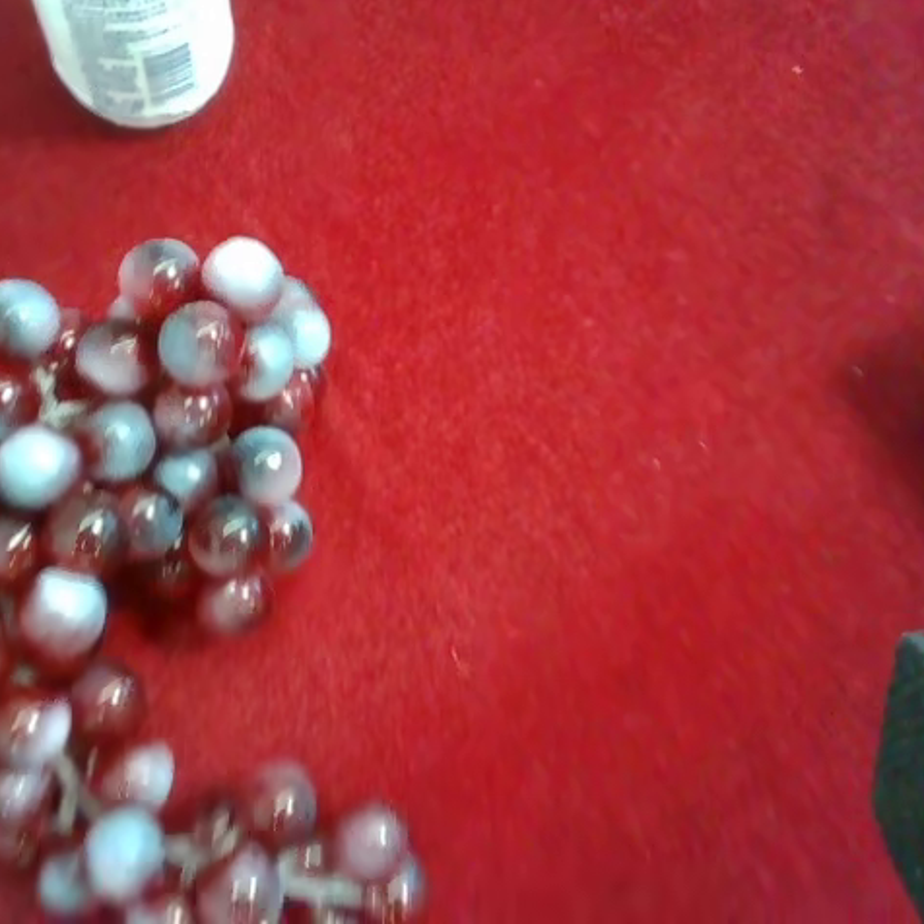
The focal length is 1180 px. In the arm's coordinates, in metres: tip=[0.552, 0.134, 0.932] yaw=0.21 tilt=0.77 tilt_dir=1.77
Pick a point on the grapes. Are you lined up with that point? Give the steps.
Grapes: pixel (80, 497)
Going straight down, the gripper lands at: (378, 829)
Error right in the picture ≈ -0.064 m
Error up in the picture ≈ 0.070 m
Picture right, in the arm's axes = (cos(yaw), sin(yaw)) = (cos(0.21), sin(0.21)) = (0.978, 0.208)
Picture up, in the arm's axes = (-sin(yaw), cos(yaw)) = (-0.208, 0.978)
Move = error right * picture right + error up * picture up = -0.064 * (0.978, 0.208) + 0.070 * (-0.208, 0.978) = (-0.077, 0.055) m
New position = tip + move = (0.552, 0.134) + (-0.077, 0.055) = (0.475, 0.189) m
Distance to move = sqrt((-0.077)^2 + 0.055^2) = 0.095 m
Lined up (within 0.02 m)? 0.095 >= 0.02, so no
